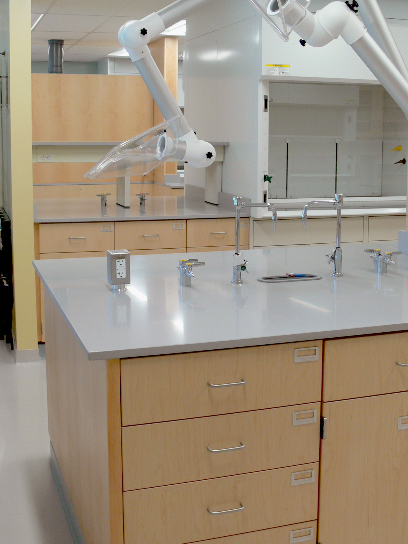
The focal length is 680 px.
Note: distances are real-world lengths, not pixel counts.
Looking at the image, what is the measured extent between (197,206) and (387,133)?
177 cm

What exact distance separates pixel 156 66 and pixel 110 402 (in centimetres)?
117

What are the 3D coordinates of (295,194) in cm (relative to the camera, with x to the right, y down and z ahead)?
(75, -63, 551)

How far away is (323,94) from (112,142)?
2.58m

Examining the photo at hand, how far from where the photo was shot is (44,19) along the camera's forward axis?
627 cm

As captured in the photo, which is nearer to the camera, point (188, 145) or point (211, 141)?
point (188, 145)

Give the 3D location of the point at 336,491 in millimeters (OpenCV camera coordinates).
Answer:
(415, 682, 2149)

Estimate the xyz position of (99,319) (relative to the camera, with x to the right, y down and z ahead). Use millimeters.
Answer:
(-327, 149, 2166)

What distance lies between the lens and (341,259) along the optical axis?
120 inches

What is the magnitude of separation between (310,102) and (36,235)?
8.01 feet

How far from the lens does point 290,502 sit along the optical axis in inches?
82.9

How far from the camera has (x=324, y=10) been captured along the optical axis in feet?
6.88

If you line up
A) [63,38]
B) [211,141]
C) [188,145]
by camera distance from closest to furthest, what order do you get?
[188,145] < [211,141] < [63,38]

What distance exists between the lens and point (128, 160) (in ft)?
8.18

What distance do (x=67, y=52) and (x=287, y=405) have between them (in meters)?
7.89

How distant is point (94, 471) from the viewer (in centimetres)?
211

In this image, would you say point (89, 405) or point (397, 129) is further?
point (397, 129)

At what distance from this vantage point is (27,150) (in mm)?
4459

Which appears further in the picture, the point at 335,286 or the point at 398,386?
the point at 335,286

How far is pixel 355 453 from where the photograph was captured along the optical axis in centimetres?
216

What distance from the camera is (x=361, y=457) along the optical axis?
2165mm

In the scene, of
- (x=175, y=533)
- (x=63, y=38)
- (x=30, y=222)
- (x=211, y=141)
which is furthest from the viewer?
(x=63, y=38)

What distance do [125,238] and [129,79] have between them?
308cm
